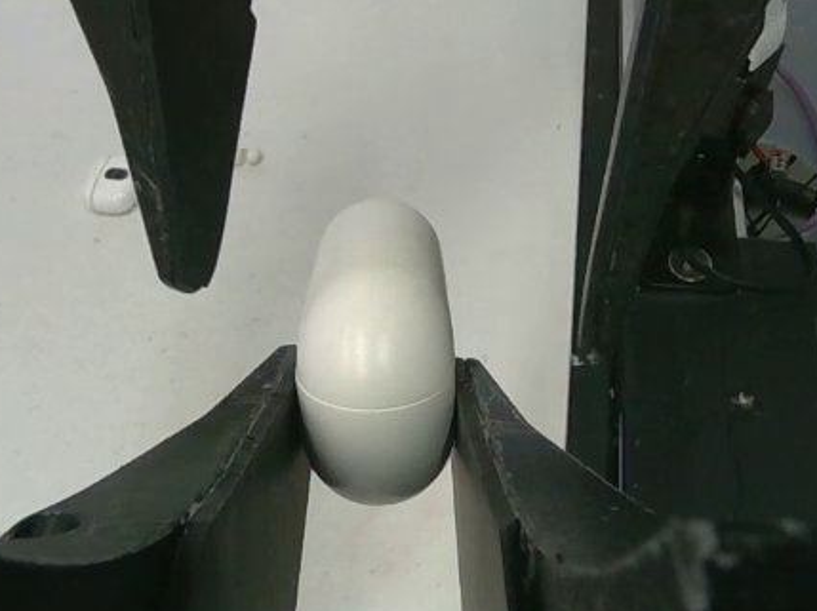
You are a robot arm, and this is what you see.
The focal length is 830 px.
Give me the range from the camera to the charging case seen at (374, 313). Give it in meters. I'd estimate 0.119 m.
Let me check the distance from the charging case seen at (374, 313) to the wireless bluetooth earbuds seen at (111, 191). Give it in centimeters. Just about 58.4 cm.
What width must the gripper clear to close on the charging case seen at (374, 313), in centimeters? Just about 2.3 cm.
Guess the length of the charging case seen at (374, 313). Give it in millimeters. Approximately 52 mm.
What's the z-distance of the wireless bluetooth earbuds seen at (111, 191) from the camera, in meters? Approximately 0.650 m.
